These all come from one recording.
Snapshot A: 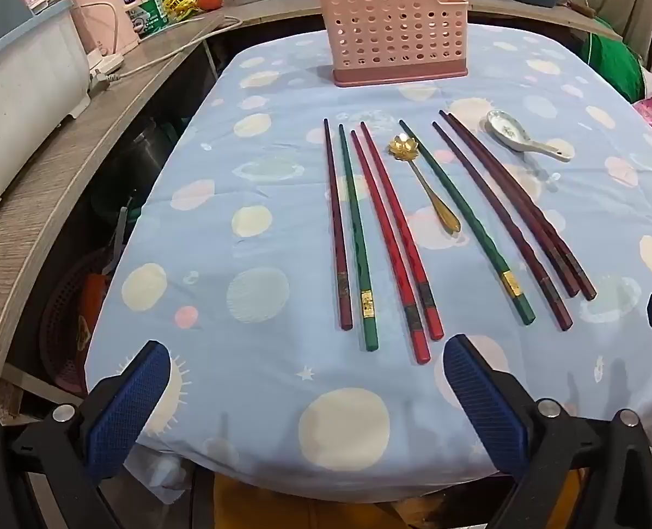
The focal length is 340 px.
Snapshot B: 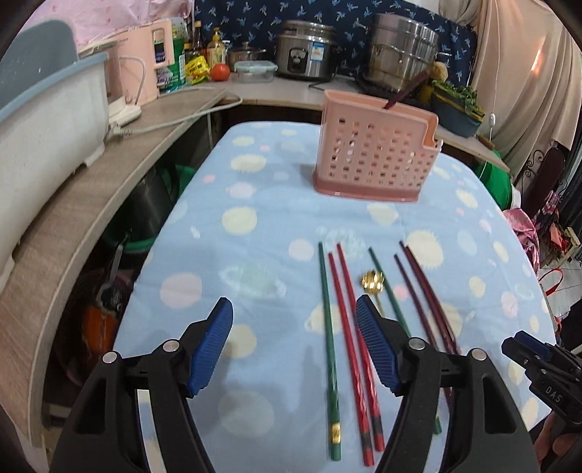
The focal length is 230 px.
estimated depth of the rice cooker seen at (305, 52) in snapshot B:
0.644 metres
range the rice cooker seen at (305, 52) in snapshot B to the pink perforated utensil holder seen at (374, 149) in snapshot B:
0.670 metres
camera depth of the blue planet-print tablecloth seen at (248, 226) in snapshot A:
0.275 metres
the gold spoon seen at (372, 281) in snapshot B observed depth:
0.238 metres
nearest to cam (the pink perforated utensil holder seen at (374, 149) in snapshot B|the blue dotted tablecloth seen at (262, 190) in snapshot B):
the pink perforated utensil holder
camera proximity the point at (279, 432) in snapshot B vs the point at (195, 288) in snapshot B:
the point at (279, 432) in snapshot B
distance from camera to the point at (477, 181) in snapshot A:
0.265 metres
